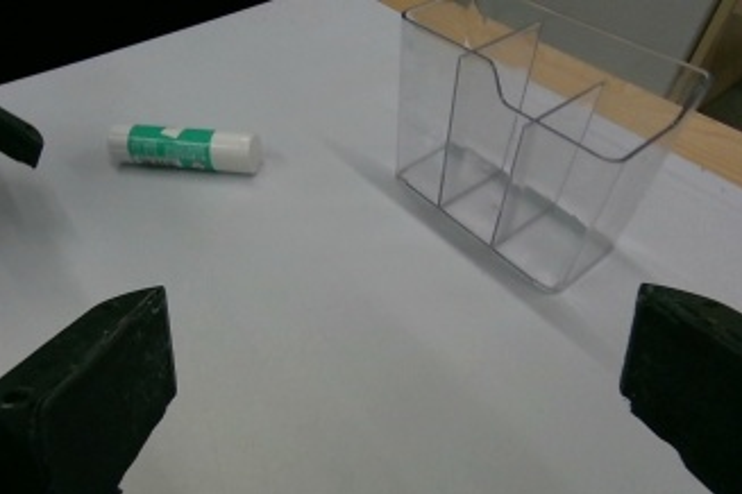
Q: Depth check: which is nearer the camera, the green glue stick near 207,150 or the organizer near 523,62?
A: the organizer
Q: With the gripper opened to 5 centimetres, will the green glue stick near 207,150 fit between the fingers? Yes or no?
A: yes
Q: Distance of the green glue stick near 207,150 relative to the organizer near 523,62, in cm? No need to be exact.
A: ~19 centimetres
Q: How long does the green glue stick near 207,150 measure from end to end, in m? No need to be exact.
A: ~0.10 metres
